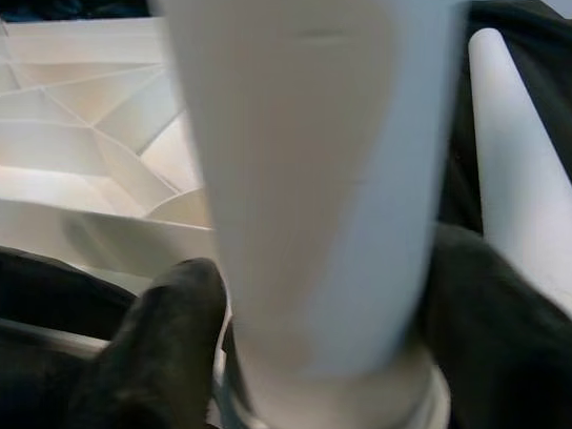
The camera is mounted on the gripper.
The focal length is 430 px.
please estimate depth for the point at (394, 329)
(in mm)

about 74mm

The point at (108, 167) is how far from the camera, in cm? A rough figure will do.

about 26cm

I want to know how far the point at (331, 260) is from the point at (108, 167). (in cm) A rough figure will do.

about 23cm

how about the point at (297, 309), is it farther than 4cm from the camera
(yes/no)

yes

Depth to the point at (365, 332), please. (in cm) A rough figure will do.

about 7cm

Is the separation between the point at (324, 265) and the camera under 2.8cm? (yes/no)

no

